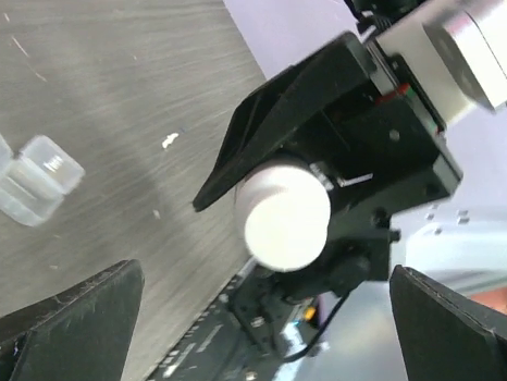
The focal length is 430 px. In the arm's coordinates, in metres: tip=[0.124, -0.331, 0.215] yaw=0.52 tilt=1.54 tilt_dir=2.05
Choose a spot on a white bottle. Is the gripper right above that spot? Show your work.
White bottle: at (282, 200)
Spot straight below the gripper: (12, 379)
Offset right in the picture ≈ 0.019 m
Offset up in the picture ≈ 0.049 m
Picture right, in the arm's axes = (cos(yaw), sin(yaw)) = (cos(0.52), sin(0.52)) = (0.868, 0.497)
Picture up, in the arm's axes = (-sin(yaw), cos(yaw)) = (-0.497, 0.868)
Move = offset right × picture right + offset up × picture up = 0.019 × (0.868, 0.497) + 0.049 × (-0.497, 0.868) = (-0.008, 0.052) m
Target = tip + move = (0.124, -0.331) + (-0.008, 0.052) = (0.116, -0.279) m
Length of the move = √((-0.008)² + 0.052²) = 0.053 m
Lined up (within 0.02 m)? 0.053 ≥ 0.02, so no
